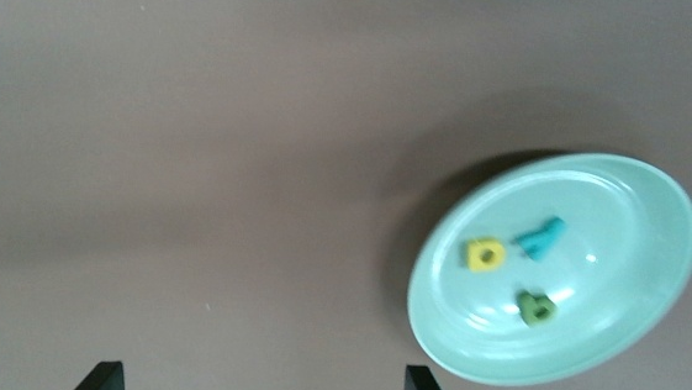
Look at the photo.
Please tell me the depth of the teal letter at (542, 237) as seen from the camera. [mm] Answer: 324 millimeters or so.
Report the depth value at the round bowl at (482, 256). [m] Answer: Estimated at 0.334 meters.
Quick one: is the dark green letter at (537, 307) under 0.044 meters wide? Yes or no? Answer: yes
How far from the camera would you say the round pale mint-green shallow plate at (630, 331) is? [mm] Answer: It's 356 millimeters away.
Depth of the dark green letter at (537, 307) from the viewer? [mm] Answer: About 362 millimeters.
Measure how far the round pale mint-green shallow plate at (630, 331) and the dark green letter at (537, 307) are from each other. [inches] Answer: approx 2.8 inches
